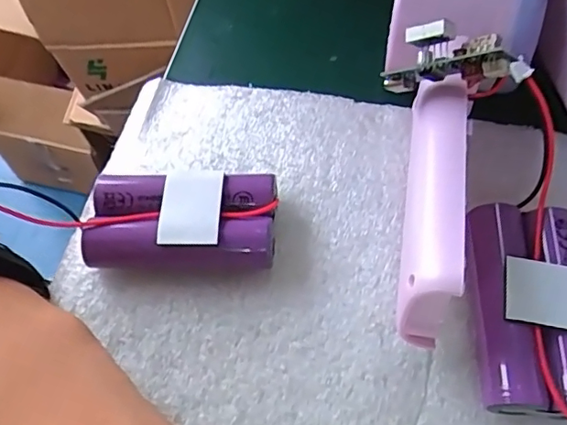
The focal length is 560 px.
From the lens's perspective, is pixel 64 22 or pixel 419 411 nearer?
pixel 419 411

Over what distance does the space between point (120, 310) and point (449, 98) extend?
132mm

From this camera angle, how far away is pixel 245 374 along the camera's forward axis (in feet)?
0.601

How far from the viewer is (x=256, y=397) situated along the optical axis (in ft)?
0.588

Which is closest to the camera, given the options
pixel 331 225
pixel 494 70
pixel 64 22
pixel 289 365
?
pixel 494 70

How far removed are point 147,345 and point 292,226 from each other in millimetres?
67

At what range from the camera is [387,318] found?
7.39 inches

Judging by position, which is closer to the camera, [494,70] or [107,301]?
[494,70]

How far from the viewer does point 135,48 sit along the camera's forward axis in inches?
26.53

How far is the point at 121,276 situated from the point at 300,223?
0.068m

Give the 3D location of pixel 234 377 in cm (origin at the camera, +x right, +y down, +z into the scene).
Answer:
(-1.6, 5.4, 18.3)

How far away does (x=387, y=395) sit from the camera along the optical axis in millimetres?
177

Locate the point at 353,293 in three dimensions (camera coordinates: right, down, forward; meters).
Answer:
(0.024, 0.028, 0.194)

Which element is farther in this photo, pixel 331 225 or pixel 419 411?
pixel 331 225

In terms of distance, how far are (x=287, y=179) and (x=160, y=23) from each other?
1.598 feet

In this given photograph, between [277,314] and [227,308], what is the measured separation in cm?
1.8

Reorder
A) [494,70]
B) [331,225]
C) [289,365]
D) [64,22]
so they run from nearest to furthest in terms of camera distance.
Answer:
[494,70] < [289,365] < [331,225] < [64,22]

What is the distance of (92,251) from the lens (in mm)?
193

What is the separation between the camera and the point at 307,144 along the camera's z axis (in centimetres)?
22.3

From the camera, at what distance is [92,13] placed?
0.647m

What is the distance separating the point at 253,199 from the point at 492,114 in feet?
0.352

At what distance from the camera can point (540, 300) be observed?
16.8cm

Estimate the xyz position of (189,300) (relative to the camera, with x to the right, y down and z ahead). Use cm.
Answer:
(-3.3, 3.1, 19.7)
